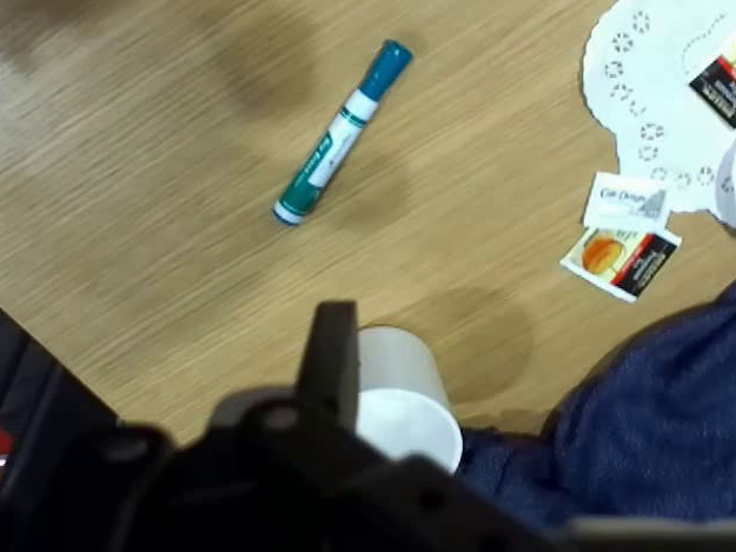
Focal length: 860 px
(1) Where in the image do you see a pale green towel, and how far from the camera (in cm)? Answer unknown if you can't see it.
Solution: unknown
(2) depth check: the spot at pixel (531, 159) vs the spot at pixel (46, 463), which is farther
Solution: spot at pixel (46, 463)
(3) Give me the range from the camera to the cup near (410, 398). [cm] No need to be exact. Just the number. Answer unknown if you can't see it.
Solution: 52
